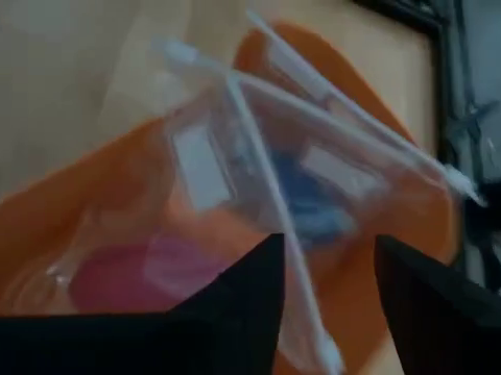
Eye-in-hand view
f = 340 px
Would the orange bin at [20, 230] remain out ahead of the end effector after it moves 10 cm forward? -> no
How much do the fingers need to go left or right to get in line with the orange bin at [20, 230]? Round it. -> 17 cm left
